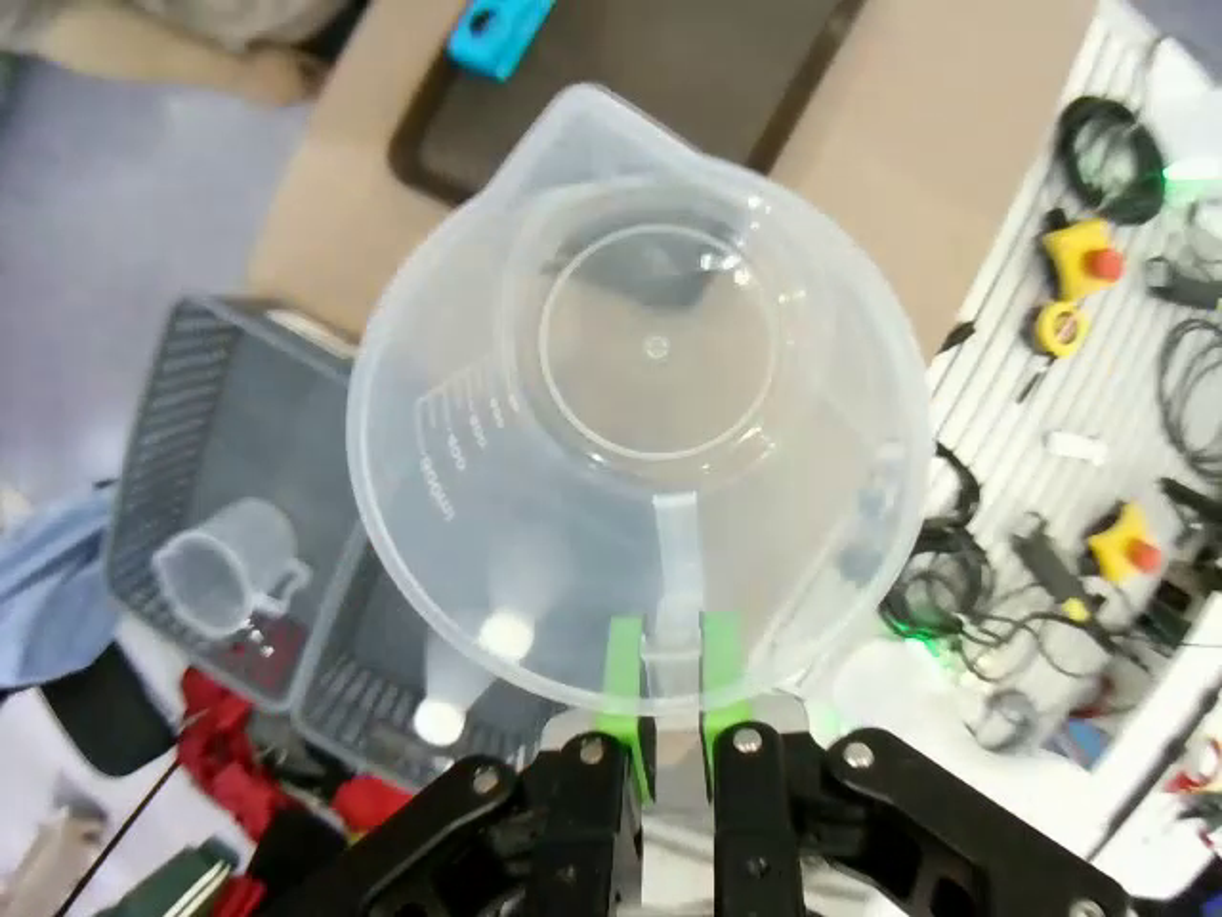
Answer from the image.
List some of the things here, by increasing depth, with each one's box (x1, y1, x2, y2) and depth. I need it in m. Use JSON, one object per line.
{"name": "dark brown tray", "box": [390, 0, 865, 203], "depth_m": 0.510}
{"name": "small clear measuring cup", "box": [151, 499, 311, 640], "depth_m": 0.516}
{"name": "gray plastic basket", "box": [105, 298, 359, 711], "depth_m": 0.591}
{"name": "black coiled cable", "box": [1054, 96, 1165, 225], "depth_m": 0.612}
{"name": "gray plastic basket", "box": [292, 531, 559, 791], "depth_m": 0.633}
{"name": "black coiled cable", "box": [1157, 317, 1222, 485], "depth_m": 0.689}
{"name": "black coiled cable", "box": [878, 443, 993, 640], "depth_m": 0.764}
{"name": "blue cloth", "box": [0, 487, 116, 688], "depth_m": 1.122}
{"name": "red cloth", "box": [178, 669, 294, 842], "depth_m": 1.508}
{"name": "red cloth", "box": [332, 776, 412, 833], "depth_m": 1.564}

